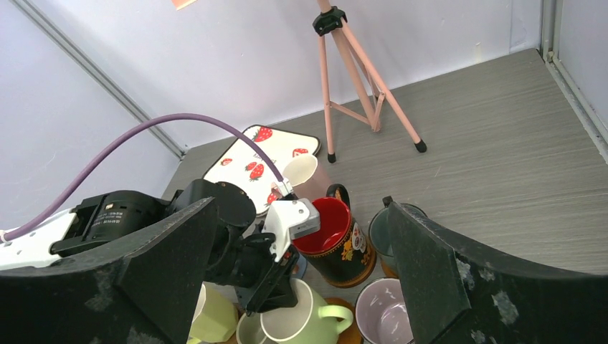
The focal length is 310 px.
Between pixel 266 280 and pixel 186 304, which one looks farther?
pixel 266 280

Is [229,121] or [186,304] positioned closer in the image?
[186,304]

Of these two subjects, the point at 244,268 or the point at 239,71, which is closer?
the point at 244,268

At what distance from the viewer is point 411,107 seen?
753 mm

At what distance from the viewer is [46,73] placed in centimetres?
87.0

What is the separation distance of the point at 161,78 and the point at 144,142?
26.1 cm

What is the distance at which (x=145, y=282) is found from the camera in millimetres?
87

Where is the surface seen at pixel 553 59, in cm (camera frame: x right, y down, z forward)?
(52.7, -24.2, 65.2)

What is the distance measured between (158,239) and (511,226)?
525 millimetres

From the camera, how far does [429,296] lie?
0.328ft

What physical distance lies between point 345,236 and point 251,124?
701 millimetres

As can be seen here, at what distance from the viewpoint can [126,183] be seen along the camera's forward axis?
1.022 m

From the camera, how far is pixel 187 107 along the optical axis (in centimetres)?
105.1

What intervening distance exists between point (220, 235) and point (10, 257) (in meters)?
0.187

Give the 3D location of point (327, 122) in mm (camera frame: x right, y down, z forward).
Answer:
(47, -110, 683)

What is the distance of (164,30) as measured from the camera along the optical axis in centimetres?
85.3

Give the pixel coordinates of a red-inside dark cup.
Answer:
(333, 233)

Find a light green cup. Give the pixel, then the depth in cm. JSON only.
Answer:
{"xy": [308, 315], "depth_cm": 38.6}

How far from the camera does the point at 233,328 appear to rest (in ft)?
1.813
